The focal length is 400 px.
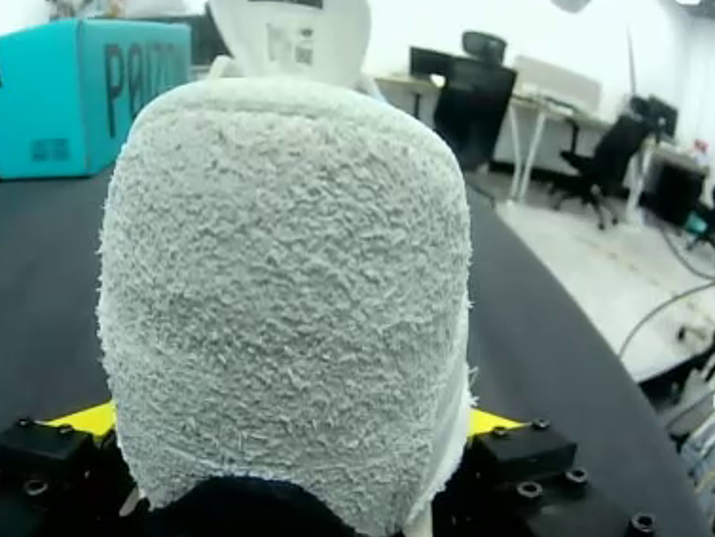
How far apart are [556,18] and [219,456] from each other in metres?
3.957

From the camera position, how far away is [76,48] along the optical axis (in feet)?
0.809

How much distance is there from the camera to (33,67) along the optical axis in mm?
241

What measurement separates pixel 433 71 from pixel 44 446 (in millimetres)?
3000

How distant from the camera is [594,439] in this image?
0.144m

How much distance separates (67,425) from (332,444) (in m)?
0.062

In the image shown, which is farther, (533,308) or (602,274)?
(602,274)

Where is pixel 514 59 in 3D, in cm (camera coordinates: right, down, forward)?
(141.2, -172.7, 290.1)

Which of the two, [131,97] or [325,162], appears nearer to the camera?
[325,162]

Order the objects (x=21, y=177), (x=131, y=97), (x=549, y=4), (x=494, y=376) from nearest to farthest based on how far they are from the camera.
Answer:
(x=494, y=376) < (x=21, y=177) < (x=131, y=97) < (x=549, y=4)

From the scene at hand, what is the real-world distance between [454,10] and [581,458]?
11.051 ft

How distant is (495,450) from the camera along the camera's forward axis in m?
0.075

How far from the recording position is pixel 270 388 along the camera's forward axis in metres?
0.055

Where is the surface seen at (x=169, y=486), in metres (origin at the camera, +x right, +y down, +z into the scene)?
(-0.031, 0.039, 0.057)

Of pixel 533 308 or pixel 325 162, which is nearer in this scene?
pixel 325 162

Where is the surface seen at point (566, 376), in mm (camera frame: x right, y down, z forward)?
(107, 54, 178)

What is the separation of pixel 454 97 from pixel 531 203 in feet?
4.034

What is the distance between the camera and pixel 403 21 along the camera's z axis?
2.658m

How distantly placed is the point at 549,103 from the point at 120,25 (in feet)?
10.679

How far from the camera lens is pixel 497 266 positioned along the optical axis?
0.880 ft

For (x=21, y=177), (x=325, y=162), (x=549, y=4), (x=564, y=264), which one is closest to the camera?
(x=325, y=162)

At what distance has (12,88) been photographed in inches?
9.63

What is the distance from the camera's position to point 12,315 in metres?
0.146
